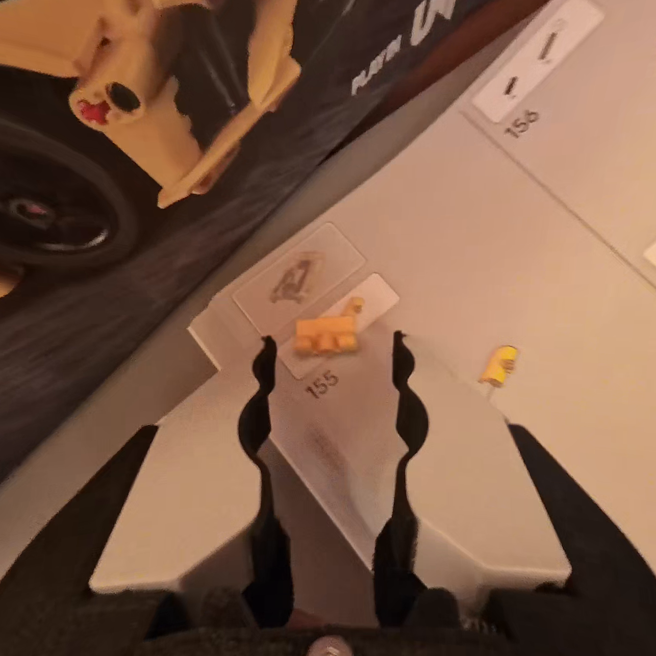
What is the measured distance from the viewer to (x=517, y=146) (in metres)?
0.178

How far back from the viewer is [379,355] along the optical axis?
0.162 m

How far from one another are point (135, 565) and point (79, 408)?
0.135 m

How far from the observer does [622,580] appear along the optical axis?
0.057 metres

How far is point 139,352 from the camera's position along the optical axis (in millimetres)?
179

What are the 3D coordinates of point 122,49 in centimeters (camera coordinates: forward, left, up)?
(11.1, 5.0, 6.5)

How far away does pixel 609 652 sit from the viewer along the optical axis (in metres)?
0.048

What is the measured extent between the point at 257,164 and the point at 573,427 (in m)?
0.153

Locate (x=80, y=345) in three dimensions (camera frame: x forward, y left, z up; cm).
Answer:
(15.1, 8.9, -0.8)

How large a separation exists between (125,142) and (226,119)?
0.114ft

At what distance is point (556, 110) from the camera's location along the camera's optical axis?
6.89 inches

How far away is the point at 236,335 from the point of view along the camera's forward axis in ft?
0.569

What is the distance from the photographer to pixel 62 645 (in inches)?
1.99

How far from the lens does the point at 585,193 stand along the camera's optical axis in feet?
0.549

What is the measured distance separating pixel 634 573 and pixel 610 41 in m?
0.196

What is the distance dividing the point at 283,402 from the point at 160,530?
96mm

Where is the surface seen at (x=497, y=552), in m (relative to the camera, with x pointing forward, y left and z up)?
(0.061, -0.027, -0.037)
